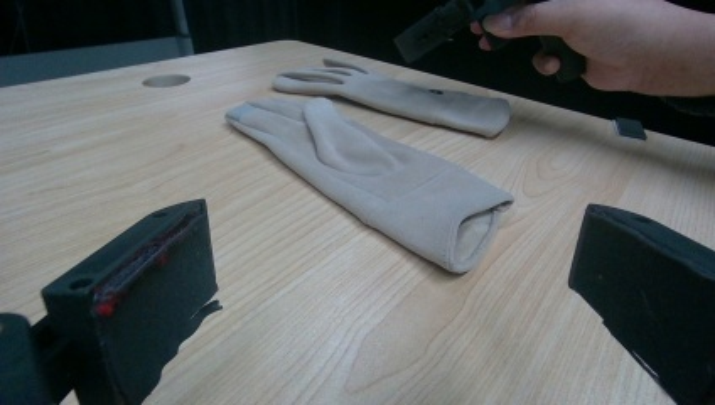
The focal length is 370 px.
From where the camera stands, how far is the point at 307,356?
0.465 ft

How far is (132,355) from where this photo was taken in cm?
6.3

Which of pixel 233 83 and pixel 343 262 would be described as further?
pixel 233 83

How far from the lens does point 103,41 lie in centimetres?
136.2

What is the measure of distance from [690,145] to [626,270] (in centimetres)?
33.8

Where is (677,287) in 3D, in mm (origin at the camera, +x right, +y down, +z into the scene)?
(55, 15, 63)

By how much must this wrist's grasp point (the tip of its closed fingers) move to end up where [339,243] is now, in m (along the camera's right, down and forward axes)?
(-0.019, 0.015, 0.084)

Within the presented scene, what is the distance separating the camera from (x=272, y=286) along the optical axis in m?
0.171

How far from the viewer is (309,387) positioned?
5.19 inches

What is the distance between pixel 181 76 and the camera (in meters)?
0.427

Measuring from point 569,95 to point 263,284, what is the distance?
1.348ft

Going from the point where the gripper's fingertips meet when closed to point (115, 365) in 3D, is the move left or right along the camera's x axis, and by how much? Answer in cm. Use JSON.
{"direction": "left", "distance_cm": 4.9}

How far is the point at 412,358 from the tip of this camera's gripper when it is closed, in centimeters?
6.3

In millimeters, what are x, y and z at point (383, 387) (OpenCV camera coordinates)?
(9, 67, 133)

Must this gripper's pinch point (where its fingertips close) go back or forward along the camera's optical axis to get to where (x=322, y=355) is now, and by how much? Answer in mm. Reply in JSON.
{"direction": "forward", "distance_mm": 29}

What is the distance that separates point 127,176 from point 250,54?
33.7cm

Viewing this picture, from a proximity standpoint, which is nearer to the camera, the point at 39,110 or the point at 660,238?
the point at 660,238

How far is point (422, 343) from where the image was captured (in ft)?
0.490

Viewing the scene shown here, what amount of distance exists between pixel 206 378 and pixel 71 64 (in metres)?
1.655

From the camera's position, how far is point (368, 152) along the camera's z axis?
0.897 ft

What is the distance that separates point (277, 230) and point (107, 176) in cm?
13.3

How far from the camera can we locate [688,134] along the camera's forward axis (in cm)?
35.6

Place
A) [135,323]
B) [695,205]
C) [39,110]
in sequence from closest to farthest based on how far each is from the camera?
[135,323]
[695,205]
[39,110]

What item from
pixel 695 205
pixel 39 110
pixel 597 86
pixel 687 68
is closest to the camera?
pixel 695 205

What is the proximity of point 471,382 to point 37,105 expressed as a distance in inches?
16.81

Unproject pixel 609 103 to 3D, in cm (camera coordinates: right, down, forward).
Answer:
(27.2, -10.7, 39.2)

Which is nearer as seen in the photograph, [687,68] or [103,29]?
[687,68]
